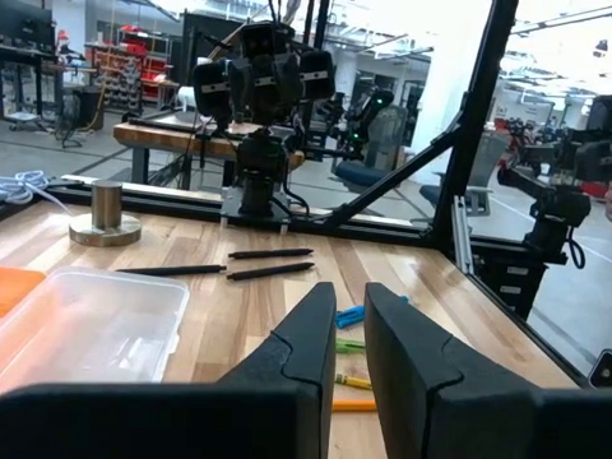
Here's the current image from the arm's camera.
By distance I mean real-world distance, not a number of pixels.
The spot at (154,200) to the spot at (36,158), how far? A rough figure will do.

3987 millimetres

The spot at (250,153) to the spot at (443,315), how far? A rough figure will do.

406 millimetres

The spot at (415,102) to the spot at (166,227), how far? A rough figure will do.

4647 millimetres

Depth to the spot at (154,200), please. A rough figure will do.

763 millimetres

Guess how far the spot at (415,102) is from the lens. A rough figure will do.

4823 millimetres

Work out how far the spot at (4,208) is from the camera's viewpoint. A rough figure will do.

611 millimetres

